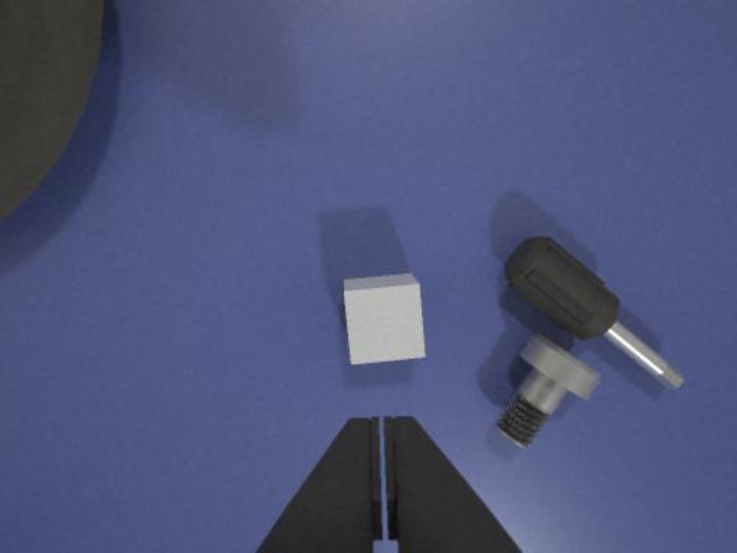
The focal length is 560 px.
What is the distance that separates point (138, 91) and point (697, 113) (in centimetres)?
22.0

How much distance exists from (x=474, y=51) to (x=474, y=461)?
169 millimetres

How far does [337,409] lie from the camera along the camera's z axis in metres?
0.236

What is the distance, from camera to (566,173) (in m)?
0.226

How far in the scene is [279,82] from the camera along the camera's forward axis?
0.709ft

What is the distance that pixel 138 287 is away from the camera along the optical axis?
0.740 feet

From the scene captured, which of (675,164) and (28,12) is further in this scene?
(675,164)

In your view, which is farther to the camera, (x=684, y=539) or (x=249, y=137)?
(x=684, y=539)

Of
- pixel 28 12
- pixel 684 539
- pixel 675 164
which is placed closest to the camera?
pixel 28 12

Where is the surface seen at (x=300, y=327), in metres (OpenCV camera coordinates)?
(-0.028, 0.021, 0.231)

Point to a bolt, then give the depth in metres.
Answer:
(544, 389), 0.215 metres

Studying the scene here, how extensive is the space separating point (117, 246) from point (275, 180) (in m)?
0.068

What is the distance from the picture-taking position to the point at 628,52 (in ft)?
0.721

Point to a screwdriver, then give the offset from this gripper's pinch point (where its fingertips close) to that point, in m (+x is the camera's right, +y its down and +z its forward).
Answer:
(577,301), offset (0.075, -0.031, 0.066)

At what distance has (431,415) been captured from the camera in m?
0.238

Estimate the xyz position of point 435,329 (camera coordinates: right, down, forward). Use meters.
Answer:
(0.028, 0.022, 0.233)

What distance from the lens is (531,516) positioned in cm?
24.7

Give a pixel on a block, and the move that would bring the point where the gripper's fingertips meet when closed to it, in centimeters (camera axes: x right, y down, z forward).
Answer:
(383, 318), offset (0.2, -2.5, 5.9)

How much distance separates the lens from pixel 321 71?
0.216 m

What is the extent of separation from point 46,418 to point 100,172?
0.342ft
